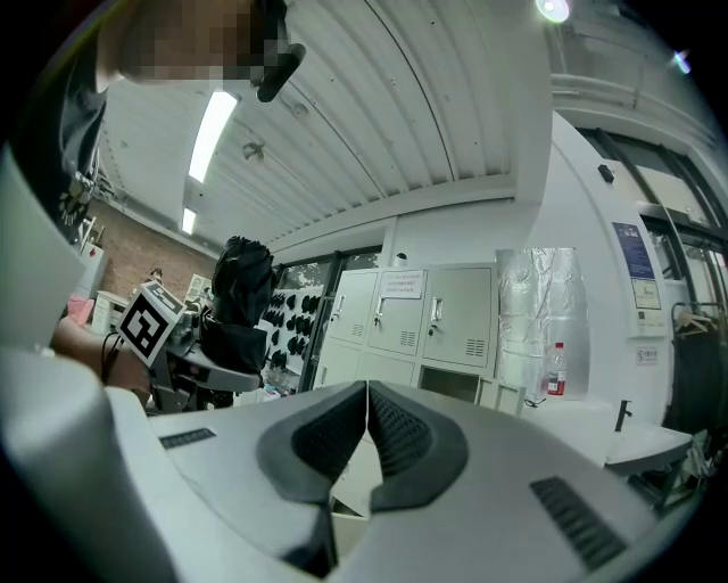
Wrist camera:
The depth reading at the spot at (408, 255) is 58.4 inches.
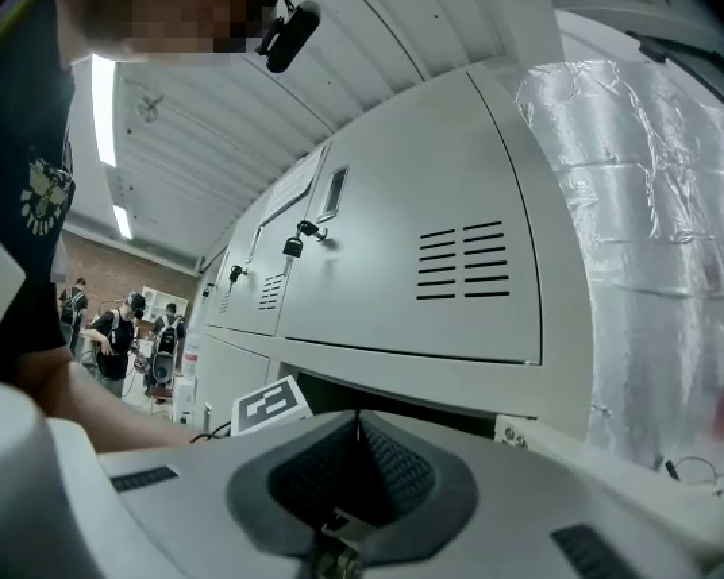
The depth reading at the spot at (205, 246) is 132.4 inches.
